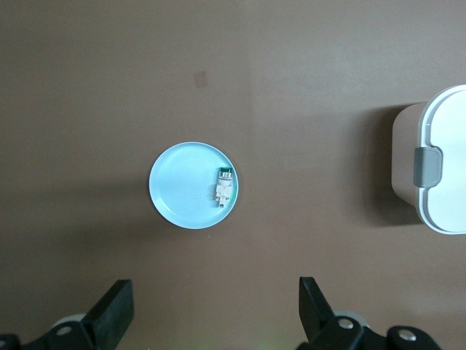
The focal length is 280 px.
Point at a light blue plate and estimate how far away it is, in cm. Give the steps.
Location: (178, 189)
Edge pixels: (148, 185), (238, 185)
Apparent size = 238 - 148 = 90 px
True size ≈ 18.7 cm
Distance from the camera = focal length · true size / apparent size = 280 · 18.7 / 90 = 58.2 cm
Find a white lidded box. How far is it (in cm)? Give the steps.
Location: (440, 168)
Edge pixels: (428, 101), (428, 225)
Apparent size = 225 - 101 = 124 px
True size ≈ 19.9 cm
Distance from the camera = focal length · true size / apparent size = 280 · 19.9 / 124 = 44.9 cm
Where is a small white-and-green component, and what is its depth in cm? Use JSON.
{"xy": [222, 187], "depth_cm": 56.8}
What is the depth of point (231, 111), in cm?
57.2
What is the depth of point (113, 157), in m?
0.591
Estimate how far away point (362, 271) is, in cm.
63.9
